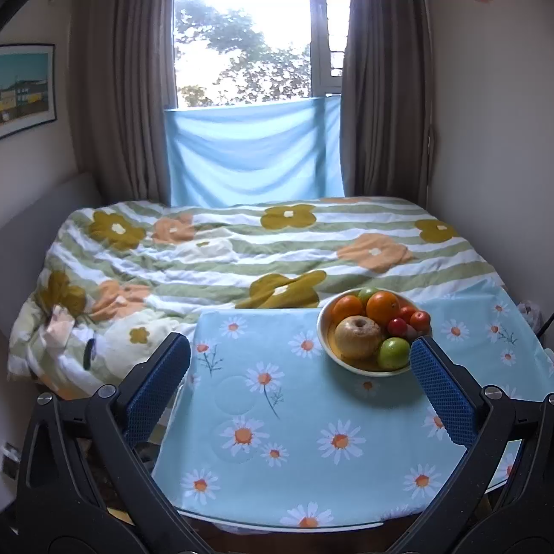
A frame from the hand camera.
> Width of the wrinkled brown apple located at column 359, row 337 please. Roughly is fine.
70 millimetres.
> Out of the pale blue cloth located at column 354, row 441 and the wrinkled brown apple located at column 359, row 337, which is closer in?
The pale blue cloth.
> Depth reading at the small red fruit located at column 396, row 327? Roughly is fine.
379 millimetres.
